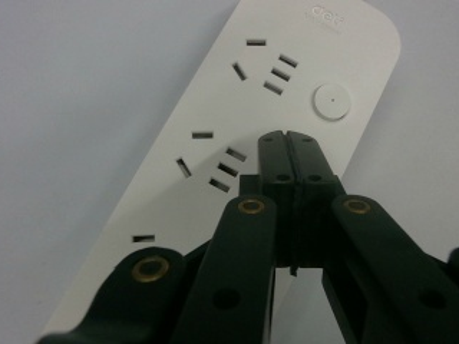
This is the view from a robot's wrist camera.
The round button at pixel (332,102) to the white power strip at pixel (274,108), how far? 2.2 centimeters.
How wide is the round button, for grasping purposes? 1.5 centimeters.
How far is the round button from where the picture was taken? 12.1 centimeters.
